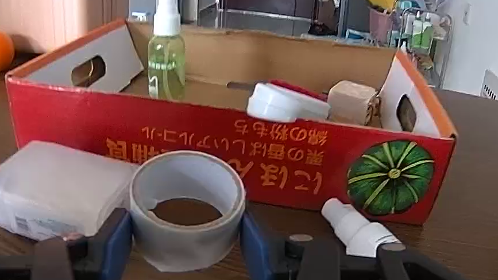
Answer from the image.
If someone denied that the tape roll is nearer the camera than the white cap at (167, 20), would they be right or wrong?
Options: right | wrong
wrong

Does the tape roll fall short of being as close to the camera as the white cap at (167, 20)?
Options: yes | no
no

